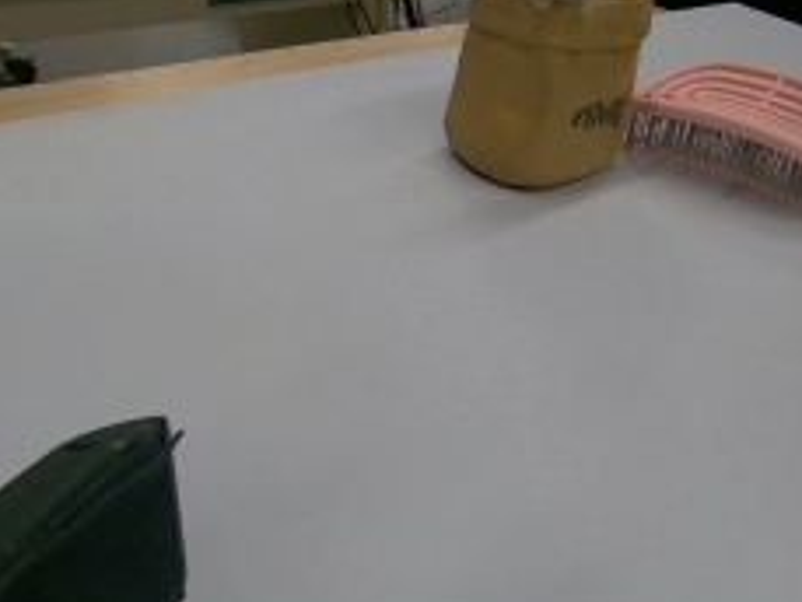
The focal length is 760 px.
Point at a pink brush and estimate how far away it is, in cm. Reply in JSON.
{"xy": [758, 127], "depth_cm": 33.7}
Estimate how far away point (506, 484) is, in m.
0.204
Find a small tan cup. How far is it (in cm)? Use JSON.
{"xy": [551, 57], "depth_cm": 29.9}
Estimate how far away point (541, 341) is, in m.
0.254
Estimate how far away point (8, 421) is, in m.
0.202
